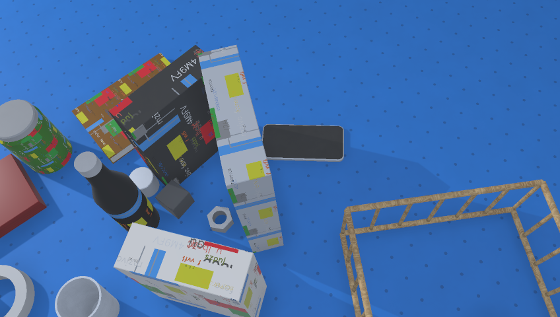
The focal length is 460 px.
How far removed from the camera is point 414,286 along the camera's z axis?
72.5 centimetres

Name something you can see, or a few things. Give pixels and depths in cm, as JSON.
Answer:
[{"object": "box", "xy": [241, 147], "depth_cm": 53.7}, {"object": "bottle", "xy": [116, 193], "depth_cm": 65.4}, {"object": "cup", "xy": [85, 300], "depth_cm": 71.4}, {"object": "nut", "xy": [215, 214], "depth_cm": 78.7}]

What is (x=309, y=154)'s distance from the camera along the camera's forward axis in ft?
2.738

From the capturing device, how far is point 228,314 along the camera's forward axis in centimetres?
70.0

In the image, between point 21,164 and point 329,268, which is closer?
point 329,268

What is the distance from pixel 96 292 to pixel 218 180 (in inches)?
10.62

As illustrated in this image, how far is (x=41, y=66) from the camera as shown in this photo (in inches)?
38.47

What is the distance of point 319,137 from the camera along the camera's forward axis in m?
0.849

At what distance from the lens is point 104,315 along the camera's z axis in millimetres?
676

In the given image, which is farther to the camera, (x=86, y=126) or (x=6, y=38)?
(x=6, y=38)

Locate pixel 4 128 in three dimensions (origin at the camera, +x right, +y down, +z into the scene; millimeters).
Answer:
(-448, -49, 745)

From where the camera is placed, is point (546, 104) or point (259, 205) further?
point (546, 104)

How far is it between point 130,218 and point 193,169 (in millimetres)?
161

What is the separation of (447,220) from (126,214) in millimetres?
517

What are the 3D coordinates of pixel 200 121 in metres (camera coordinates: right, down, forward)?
(-0.130, -0.061, 0.749)

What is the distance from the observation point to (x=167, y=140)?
0.714 metres

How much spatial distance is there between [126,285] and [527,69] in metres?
0.847

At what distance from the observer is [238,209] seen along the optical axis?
1.914ft
